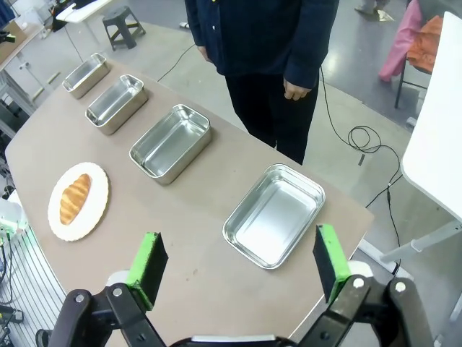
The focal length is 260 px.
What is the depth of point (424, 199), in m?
1.236
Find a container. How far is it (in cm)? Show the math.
Position in the image: (271, 218)
Edges: (244, 255), (303, 176)
Size in pixels = √((303 - 244)² + (255 - 176)²) = 99 px
Actual size ≈ 18.5 cm
Distance from the camera = focal length × actual size / size in pixels = 260 × 18.5 / 99 = 48.6 cm
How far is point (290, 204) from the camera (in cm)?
50.9
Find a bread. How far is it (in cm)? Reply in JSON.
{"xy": [76, 193], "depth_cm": 58.7}
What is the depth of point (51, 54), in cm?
284.7
